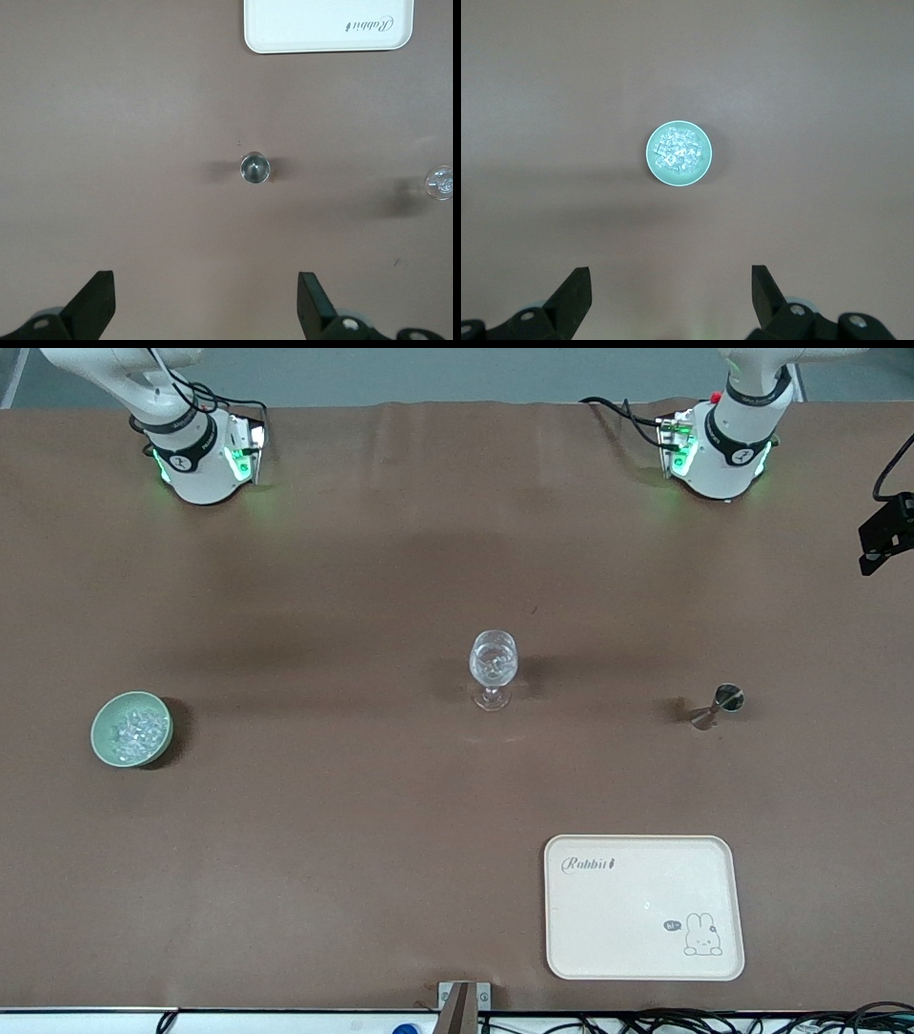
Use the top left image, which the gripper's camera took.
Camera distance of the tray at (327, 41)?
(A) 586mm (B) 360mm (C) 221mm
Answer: (A) 586mm
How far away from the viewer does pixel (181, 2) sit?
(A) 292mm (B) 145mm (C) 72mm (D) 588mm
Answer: (D) 588mm
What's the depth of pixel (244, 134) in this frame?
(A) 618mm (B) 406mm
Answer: (A) 618mm
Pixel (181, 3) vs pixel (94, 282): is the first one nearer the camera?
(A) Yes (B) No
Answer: (B) No
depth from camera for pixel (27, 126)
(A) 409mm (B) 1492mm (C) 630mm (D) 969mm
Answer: (C) 630mm
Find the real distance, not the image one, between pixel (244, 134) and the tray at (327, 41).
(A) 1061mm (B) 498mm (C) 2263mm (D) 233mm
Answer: (D) 233mm
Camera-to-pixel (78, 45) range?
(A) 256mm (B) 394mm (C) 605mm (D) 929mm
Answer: (C) 605mm
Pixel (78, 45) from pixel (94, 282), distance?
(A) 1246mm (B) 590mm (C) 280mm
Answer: (B) 590mm
